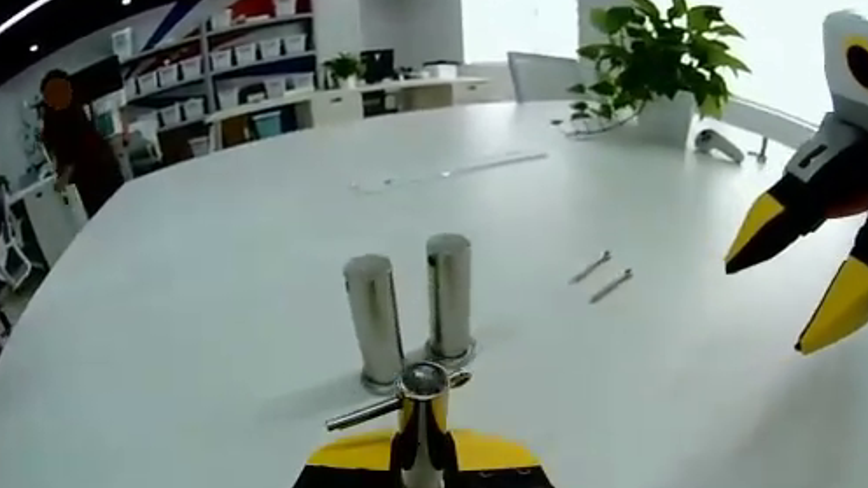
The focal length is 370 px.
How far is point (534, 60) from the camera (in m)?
1.246
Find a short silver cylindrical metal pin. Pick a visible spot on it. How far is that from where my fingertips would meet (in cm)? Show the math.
Where the fingertips would meet: pixel (424, 443), depth: about 11.6 cm
Short silver cylindrical metal pin: pixel (368, 277), depth: about 14.2 cm
Forward = object depth - fingertip depth = 14.2 - 11.6 = 2.6 cm
Right of the fingertips: about -2.1 cm
Down from the fingertips: about -5.6 cm
Total distance = sqrt(forward^2 + right^2 + down^2) = sqrt(2.6^2 + (-2.1)^2 + (-5.6)^2) = 6.5 cm
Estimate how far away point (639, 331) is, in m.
0.189
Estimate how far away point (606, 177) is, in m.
0.432
